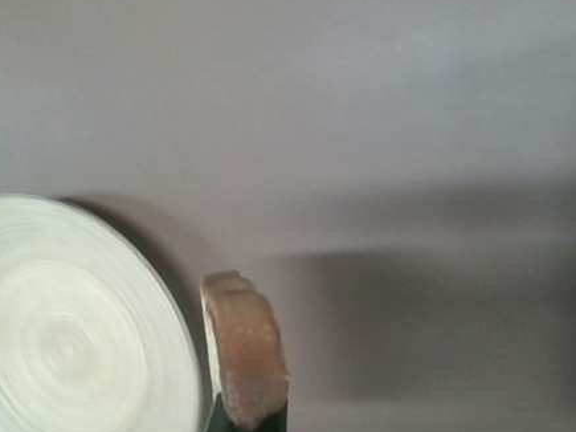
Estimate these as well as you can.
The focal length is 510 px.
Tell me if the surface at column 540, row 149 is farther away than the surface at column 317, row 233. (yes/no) No
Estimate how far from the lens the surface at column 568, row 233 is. 33.5 cm
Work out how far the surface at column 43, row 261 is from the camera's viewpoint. 45.1 cm
